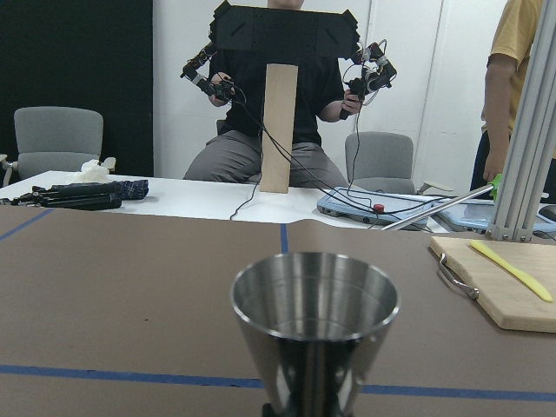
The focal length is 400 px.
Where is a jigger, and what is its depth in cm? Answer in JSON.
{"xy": [292, 297], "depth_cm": 22.6}
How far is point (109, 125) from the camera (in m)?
2.337
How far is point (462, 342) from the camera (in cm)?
40.8
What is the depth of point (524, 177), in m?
0.663
